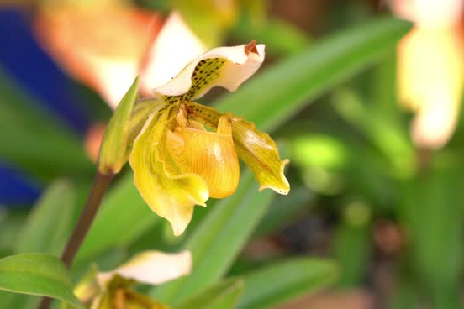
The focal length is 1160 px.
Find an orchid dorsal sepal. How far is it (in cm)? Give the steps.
Location: (215, 71)
Opposite edges: (158, 94), (265, 51)
Apparent span = sqrt((265 - 158)^2 + (94 - 51)^2) = 115 px
Physical span: about 4.9 cm
Depth = focal length * physical span / apparent span = 1160 * 4.9 / 115 = 49.4 cm
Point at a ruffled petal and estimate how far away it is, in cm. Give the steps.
Location: (164, 179)
Opposite edges: (145, 123), (184, 229)
Apparent span = sqrt((184 - 145)^2 + (229 - 123)^2) = 113 px
Physical span: about 4.8 cm
Depth = focal length * physical span / apparent span = 1160 * 4.8 / 113 = 49.3 cm
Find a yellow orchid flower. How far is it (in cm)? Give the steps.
Location: (201, 138)
Opposite edges: (167, 219), (241, 44)
Apparent span = sqrt((241 - 167)^2 + (219 - 44)^2) = 190 px
Physical span: about 8.0 cm
Depth = focal length * physical span / apparent span = 1160 * 8.0 / 190 = 48.8 cm
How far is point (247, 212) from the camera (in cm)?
69.1
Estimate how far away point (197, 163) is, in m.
0.483
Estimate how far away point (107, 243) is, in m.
0.743
